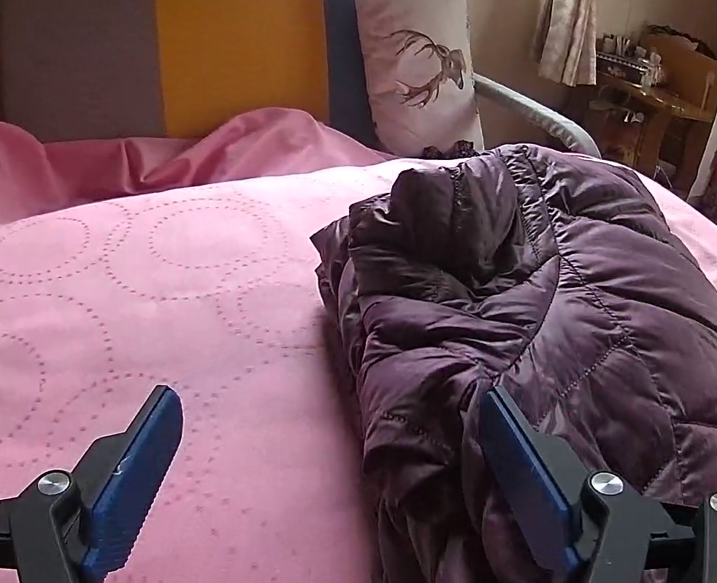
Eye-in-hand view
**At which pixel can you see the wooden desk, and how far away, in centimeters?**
x=666, y=95, 133.1 centimeters

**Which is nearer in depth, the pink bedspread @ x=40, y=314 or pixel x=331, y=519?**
Pixel x=331, y=519

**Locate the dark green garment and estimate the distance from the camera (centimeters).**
I can't spot any dark green garment.

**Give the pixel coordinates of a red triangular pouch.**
I can't see the red triangular pouch here.

